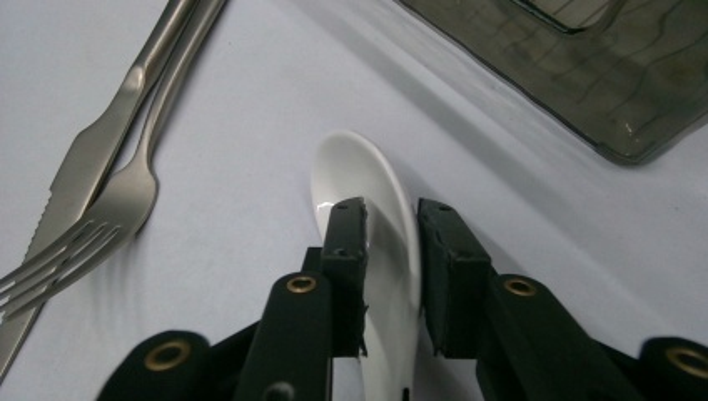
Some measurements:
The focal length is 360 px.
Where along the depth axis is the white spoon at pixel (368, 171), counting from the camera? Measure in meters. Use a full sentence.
The distance between the lens and the white spoon at pixel (368, 171) is 0.097 meters.
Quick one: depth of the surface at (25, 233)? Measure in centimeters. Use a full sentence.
The camera sees the surface at (25, 233) at a depth of 13.4 centimeters.
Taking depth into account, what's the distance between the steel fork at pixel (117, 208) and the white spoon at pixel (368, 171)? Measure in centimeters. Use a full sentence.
The steel fork at pixel (117, 208) and the white spoon at pixel (368, 171) sit about 9.6 centimeters from each other.
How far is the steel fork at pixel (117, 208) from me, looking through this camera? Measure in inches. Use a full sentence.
In camera coordinates, the steel fork at pixel (117, 208) has a depth of 5.1 inches.
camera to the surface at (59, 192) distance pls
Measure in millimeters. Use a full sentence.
Looking through the camera, the surface at (59, 192) is about 137 millimeters away.
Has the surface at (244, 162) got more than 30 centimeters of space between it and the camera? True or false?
False.
